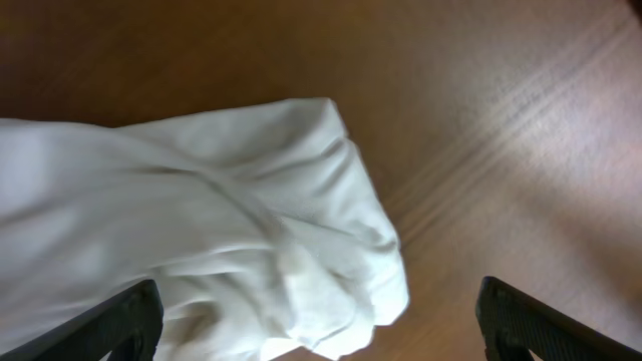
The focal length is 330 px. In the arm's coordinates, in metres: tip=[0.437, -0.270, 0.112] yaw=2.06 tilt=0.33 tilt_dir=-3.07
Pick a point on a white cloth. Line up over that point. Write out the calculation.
White cloth: at (215, 202)
Where the gripper would land: (297, 211)
Error right in the picture ≈ -0.047 m
Error up in the picture ≈ 0.007 m
Picture right, in the arm's axes = (cos(yaw), sin(yaw)) = (cos(2.06), sin(2.06)) = (-0.470, 0.883)
Picture up, in the arm's axes = (-sin(yaw), cos(yaw)) = (-0.883, -0.470)
Move = error right × picture right + error up × picture up = -0.047 × (-0.470, 0.883) + 0.007 × (-0.883, -0.470) = (0.016, -0.045) m
Target = tip + move = (0.437, -0.270) + (0.016, -0.045) = (0.453, -0.315) m
Length of the move = √(0.016² + (-0.045)²) = 0.048 m
Lined up to begin with (within 0.02 m)? 0.048 ≥ 0.02, so no
